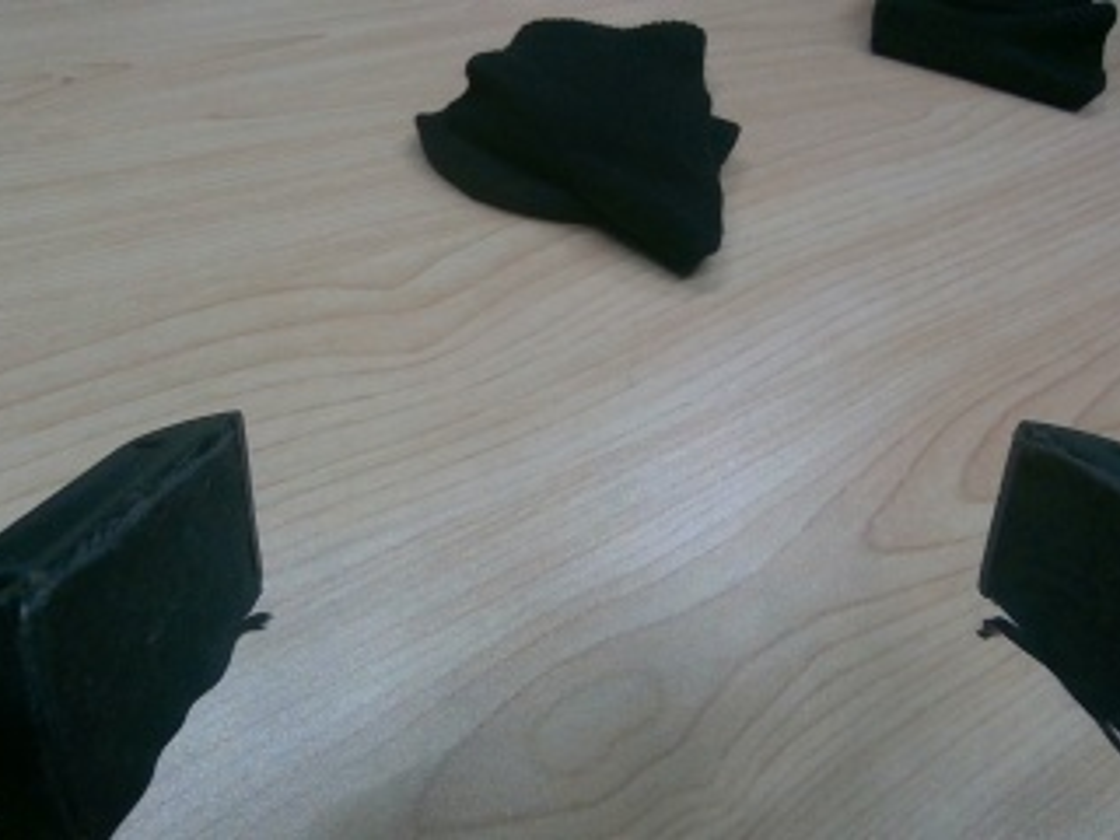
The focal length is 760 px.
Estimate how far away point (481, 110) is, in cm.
21.8
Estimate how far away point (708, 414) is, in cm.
17.2
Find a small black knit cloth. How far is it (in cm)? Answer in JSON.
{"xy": [579, 138], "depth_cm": 21.0}
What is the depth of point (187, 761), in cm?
11.6
